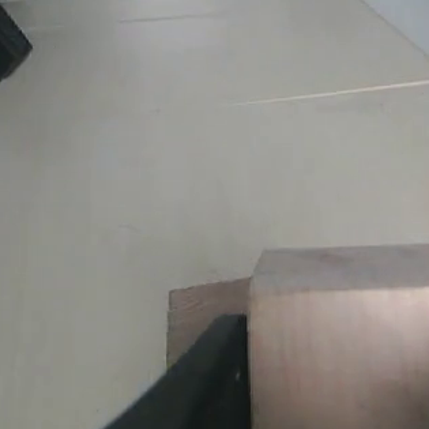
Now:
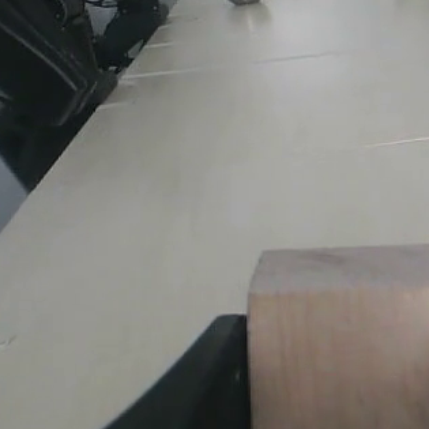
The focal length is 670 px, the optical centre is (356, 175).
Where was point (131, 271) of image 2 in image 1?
[5, 219]
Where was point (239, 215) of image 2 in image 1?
[109, 167]
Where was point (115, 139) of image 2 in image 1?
out of view
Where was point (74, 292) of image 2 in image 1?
out of view
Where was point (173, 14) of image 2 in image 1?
out of view
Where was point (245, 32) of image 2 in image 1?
out of view
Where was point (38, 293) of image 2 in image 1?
out of view
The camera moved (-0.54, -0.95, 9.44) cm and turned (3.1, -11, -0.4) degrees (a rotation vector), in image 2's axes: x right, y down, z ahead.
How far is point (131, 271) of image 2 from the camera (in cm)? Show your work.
In image 1: (5, 219)
Lens distortion: too large to triangulate
Depth ≈ 60.2 cm
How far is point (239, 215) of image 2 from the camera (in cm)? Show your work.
In image 1: (109, 167)
Lens distortion: small
Without the rotation = (109, 167) rotated by (-3.1, 11, 0.4) degrees = (247, 202)
Parallax in y = 202 - 215 = -13 px
Pixels from centre = 202 - 175 = 27 px
Depth = (focal length × move down - pixels from centre × move ahead) / parallax = (670 × (-0.95) - 27 × 9.44) / (-13) = (-636.5 - 254.88) / (-13) = -891.38 / (-13) = 68.6 cm
